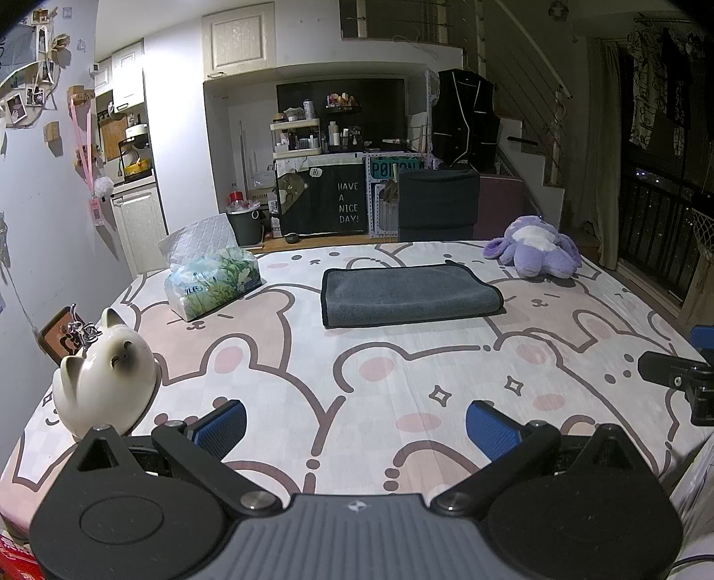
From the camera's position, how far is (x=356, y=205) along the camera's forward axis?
221.3cm

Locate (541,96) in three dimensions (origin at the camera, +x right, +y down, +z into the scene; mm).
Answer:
(1373, -1696, 1735)

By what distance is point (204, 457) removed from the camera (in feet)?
0.246

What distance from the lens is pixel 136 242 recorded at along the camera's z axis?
2095mm

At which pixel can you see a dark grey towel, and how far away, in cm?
[411,295], 56.5 cm

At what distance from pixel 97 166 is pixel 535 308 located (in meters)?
1.360

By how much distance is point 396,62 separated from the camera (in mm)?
1610

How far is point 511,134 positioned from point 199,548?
100.09 inches

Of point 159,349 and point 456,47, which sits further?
point 456,47

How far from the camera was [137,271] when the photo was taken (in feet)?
7.325

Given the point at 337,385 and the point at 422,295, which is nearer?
the point at 337,385

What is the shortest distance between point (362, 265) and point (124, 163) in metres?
2.419

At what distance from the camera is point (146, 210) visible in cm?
196.5

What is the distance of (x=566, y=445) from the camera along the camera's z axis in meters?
0.084

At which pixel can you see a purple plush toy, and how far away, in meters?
(536, 252), 0.607 meters

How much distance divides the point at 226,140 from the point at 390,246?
200.1 centimetres

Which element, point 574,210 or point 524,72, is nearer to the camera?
point 524,72

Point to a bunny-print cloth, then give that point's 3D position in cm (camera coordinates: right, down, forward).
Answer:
(379, 379), at (3.1, 6.8, 41.4)

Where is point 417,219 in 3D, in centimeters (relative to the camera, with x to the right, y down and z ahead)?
(26.8, -45.9, 137.6)

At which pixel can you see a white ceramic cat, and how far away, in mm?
(105, 370), 310 mm

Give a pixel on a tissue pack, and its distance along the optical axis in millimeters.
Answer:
(214,283), 549 millimeters

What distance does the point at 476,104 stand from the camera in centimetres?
172.2
